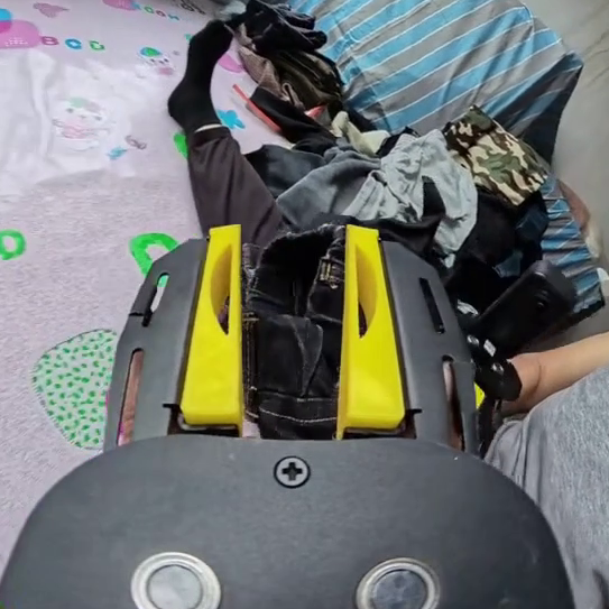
Compare the depth of the black sock at pixel 197,72 and the point at 113,332; which is closer to the camera?
Answer:
the point at 113,332
Depth of the point at 483,473 from the viewer?
Answer:
2.1 in
Estimate the distance from the camera to the point at 108,218.
Answer:
10.6 in
